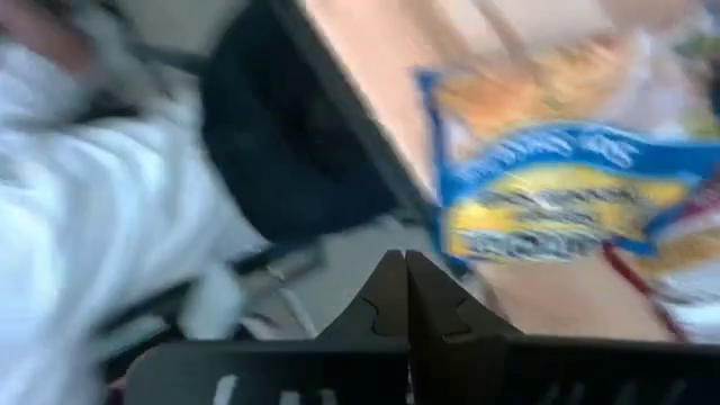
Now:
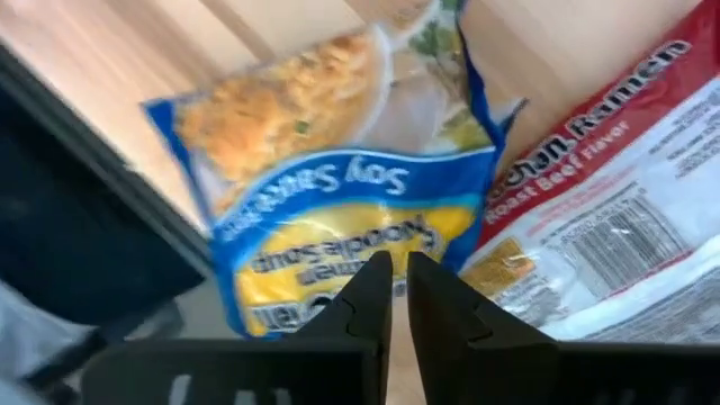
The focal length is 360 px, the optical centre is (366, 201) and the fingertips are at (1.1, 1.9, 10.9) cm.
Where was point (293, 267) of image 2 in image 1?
[510, 206]
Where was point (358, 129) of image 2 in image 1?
[599, 109]
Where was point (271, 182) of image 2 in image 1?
[514, 141]
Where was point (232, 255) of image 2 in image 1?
[456, 189]
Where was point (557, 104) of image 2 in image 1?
out of view
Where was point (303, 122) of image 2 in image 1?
[553, 98]
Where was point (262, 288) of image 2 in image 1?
[477, 218]
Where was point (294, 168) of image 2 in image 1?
[537, 132]
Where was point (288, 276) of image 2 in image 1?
[504, 212]
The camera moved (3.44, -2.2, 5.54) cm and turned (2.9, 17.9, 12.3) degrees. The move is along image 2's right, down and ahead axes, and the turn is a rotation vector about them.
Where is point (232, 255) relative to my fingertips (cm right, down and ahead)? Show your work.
In image 1: (456, 189)
Lens distortion: small
Corrected for the turn = (456, 189) rotated by (-2.9, -17.9, -12.3) degrees = (340, 201)
Disparity in x = 340 - 232 = 108 px
Pixels from centre = 340 - 366 = -26 px
Depth = (focal length × move right - pixels from centre × move ahead) / disparity = (360 × 3.44 - (-26) × 5.54) / 108 = (1238.4 - (-144.04)) / 108 = 1382.44 / 108 = 12.8 cm
Right of the camera = (x - centre x) × depth / focal length = (232 - 366) × 12.8 / 360 = -4.8 cm
Down from the camera = (y - centre y) × depth / focal length = (255 - 201) × 12.8 / 360 = 1.9 cm
From the fingertips = (right, down, depth) - fingertips = (-4.8, 1.9, 12.8) - (1.1, 1.9, 10.9) = (-5.9, 0.0, 1.9) cm
Between the fingers? no
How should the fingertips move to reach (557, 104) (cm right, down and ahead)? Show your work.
In image 1: out of view, so can't triangulate
Depth by eye ≈ 13.6 cm
Right of the camera = (x - centre x) × depth / focal length = (557 - 366) × 13.6 / 360 = 7.2 cm
Down from the camera = (y - centre y) × depth / focal length = (104 - 201) × 13.6 / 360 = -3.7 cm
From the fingertips = (right, down, depth) - fingertips = (7.2, -3.7, 13.6) - (1.1, 1.9, 10.9) = (6.1, -5.6, 2.7) cm
Between the fingers? no
